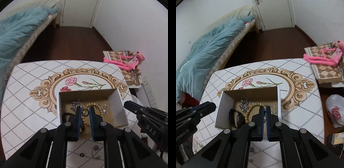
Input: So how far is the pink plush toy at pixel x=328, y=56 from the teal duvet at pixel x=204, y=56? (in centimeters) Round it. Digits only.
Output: 106
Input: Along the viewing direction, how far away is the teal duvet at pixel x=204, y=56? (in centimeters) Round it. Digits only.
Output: 44
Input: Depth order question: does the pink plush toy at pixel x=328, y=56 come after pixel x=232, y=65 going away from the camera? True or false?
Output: false
